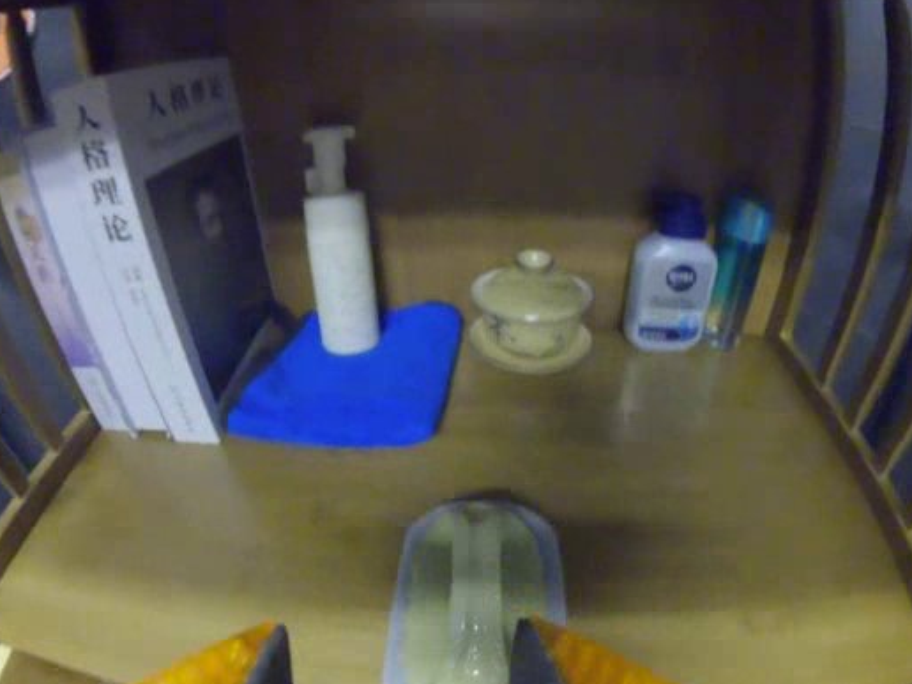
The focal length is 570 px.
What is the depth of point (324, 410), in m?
0.361
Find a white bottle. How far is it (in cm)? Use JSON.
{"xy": [676, 264], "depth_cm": 36.2}
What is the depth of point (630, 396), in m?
0.379
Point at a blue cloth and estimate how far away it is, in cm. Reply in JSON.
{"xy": [331, 402], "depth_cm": 36.6}
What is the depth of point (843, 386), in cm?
31.0
